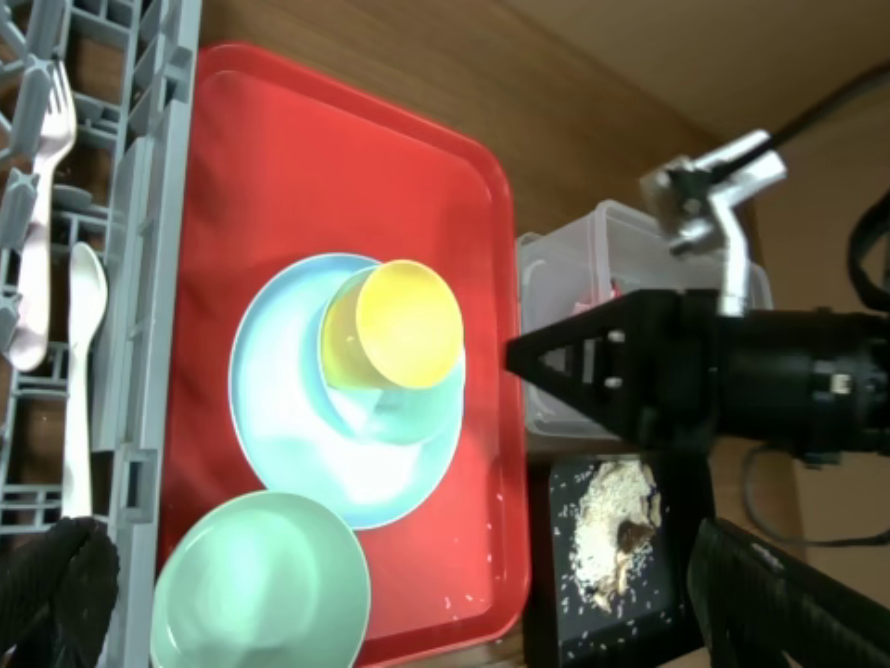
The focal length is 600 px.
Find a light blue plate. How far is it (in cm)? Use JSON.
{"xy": [371, 479], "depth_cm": 41.7}
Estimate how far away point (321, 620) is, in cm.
35.5
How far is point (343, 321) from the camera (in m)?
0.341
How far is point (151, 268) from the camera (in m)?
0.264
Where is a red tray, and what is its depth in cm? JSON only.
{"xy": [325, 175], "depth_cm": 44.1}
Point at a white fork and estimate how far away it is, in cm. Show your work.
Pixel: (58, 130)
Opposite edges: (24, 370), (65, 70)
Span in pixels = sqrt((65 - 24)^2 + (370 - 70)^2) = 303 px
Actual span: about 15.4 cm
Depth = focal length * actual span / span in pixels = 600 * 15.4 / 303 = 30.5 cm
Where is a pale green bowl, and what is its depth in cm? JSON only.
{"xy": [264, 578], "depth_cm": 35.7}
